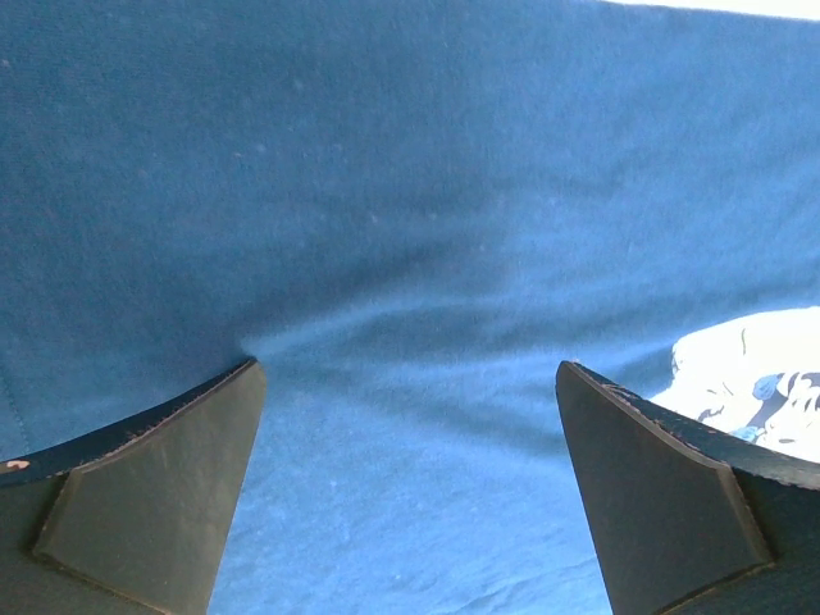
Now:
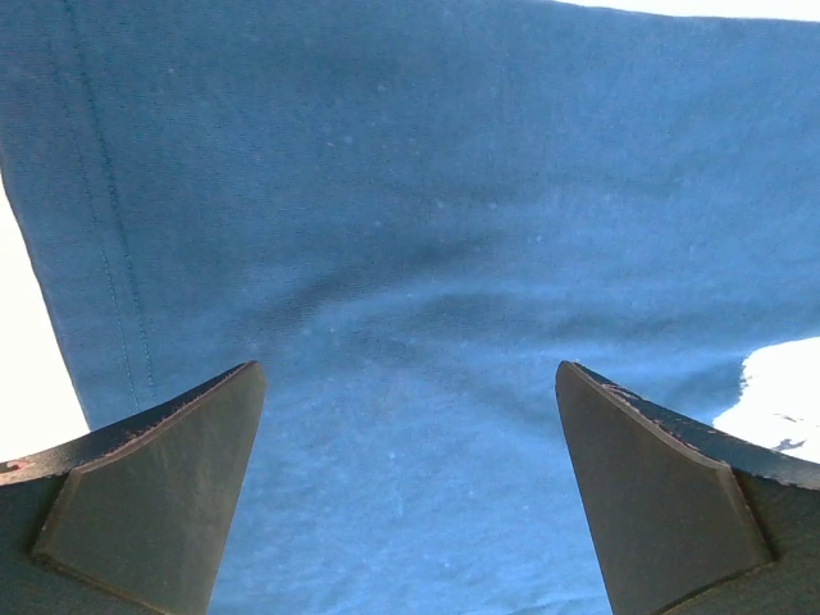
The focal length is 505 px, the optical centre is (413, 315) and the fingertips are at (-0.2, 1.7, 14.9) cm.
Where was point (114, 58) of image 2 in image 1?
out of view
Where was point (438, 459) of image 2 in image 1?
[384, 479]
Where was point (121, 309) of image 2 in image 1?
out of view
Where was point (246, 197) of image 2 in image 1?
[134, 224]
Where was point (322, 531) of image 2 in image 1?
[262, 570]
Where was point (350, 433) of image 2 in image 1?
[285, 469]
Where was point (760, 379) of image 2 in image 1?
[688, 363]
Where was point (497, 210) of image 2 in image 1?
[438, 221]
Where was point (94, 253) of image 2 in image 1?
out of view
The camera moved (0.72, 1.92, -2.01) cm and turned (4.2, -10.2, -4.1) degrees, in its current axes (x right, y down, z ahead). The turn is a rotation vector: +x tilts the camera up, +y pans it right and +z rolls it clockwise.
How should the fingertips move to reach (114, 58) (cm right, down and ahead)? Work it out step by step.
Same point in image 1: out of view, so can't triangulate
Depth: about 13.2 cm
Right of the camera = (x - centre x) * depth / focal length = (114 - 413) * 13.2 / 505 = -7.8 cm
Down from the camera = (y - centre y) * depth / focal length = (58 - 315) * 13.2 / 505 = -6.7 cm
Offset = (right, down, depth) - fingertips = (-7.8, -6.7, 13.2) - (-0.2, 1.7, 14.9) = (-7.6, -8.4, -1.7) cm
Between the fingers? no
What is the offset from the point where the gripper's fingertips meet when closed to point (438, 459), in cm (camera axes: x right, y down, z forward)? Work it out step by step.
Same point in image 1: (384, 479)
Lens distortion: small
With the camera's turn undone = (384, 479) rotated by (-4.2, 10.2, 4.1) degrees = (461, 522)
Disparity in y = 522 - 459 = 63 px
Pixels from centre = 522 - 315 = 207 px
Depth = (focal length * move down - pixels from centre * move ahead) / disparity = (505 * 1.92 - 207 * (-2.01)) / 63 = (969.6 - (-416.07)) / 63 = 1385.67 / 63 = 22.0 cm
Right of the camera = (x - centre x) * depth / focal length = (438 - 413) * 22.0 / 505 = 1.1 cm
Down from the camera = (y - centre y) * depth / focal length = (459 - 315) * 22.0 / 505 = 6.3 cm
Offset = (right, down, depth) - fingertips = (1.1, 6.3, 22.0) - (-0.2, 1.7, 14.9) = (1.3, 4.6, 7.1) cm
Between the fingers? no
